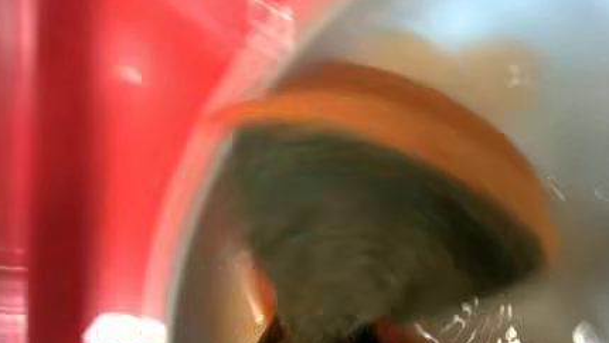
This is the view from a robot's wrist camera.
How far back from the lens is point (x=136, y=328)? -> I'd say 0.103 metres.
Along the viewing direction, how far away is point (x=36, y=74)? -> It's 0.088 metres away.
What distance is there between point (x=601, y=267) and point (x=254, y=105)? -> They're about 0.082 metres apart.
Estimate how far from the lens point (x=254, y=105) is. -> 0.081 metres or so.
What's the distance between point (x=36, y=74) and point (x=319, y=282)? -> I get 0.065 metres.
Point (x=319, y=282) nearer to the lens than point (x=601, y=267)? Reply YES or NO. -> YES.
